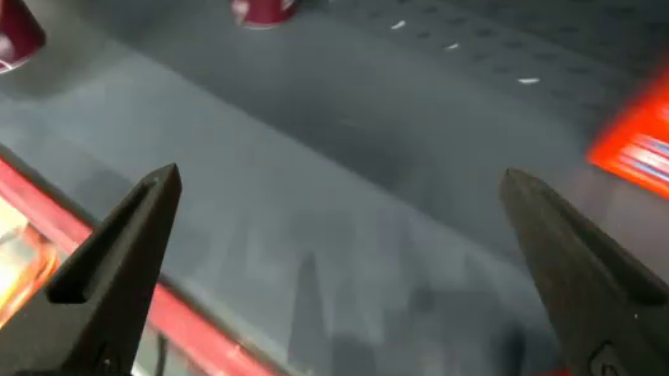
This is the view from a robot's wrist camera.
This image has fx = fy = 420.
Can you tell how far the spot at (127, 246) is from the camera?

Approx. 8.7 centimetres.

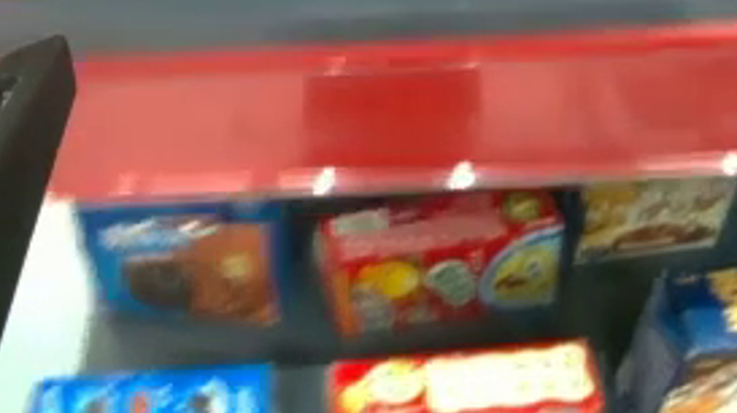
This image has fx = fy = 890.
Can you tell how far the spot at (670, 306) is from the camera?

Approx. 45.8 centimetres.

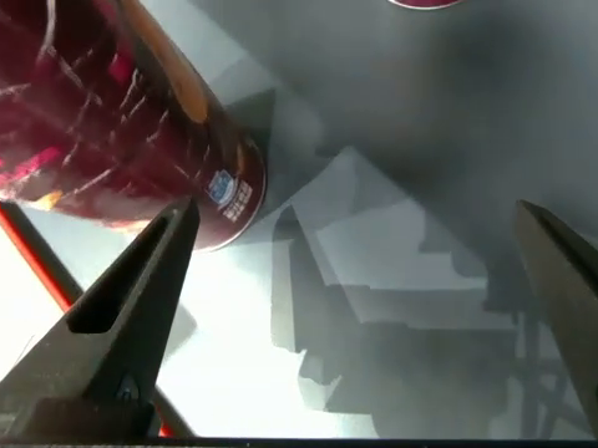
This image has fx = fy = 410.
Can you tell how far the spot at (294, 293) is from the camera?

Approx. 19.4 centimetres.

